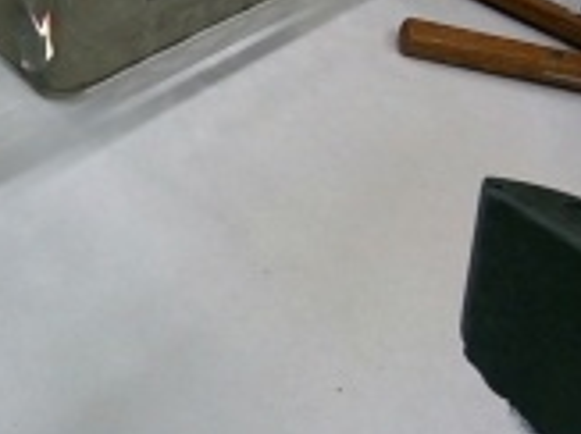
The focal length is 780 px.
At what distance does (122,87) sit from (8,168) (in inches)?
2.31

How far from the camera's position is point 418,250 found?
0.259 metres

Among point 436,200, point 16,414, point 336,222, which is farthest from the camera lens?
point 436,200

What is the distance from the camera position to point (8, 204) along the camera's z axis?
8.66 inches

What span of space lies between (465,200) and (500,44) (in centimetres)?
9.1

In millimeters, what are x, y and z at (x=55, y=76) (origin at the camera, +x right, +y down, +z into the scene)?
(-78, -47, 247)

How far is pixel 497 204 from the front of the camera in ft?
0.324

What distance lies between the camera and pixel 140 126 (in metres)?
0.260

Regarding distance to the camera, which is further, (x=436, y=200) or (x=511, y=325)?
(x=436, y=200)

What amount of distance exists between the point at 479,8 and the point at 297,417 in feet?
0.799

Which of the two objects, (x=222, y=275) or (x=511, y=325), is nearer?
(x=511, y=325)

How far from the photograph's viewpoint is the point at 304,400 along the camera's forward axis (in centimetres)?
20.9

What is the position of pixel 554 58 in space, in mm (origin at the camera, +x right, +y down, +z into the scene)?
(104, -65, 339)

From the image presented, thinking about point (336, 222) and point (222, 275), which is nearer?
point (222, 275)

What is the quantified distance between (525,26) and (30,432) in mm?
294

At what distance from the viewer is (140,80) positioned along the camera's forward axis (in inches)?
10.87

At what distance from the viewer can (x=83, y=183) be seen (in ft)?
0.771

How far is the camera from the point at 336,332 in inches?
8.94

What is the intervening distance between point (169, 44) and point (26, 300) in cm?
12.5

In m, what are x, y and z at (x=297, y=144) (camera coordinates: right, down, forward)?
(0.001, -0.026, 0.278)

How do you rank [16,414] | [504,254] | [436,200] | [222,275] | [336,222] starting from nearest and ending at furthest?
[504,254]
[16,414]
[222,275]
[336,222]
[436,200]

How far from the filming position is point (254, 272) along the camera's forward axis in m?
0.232
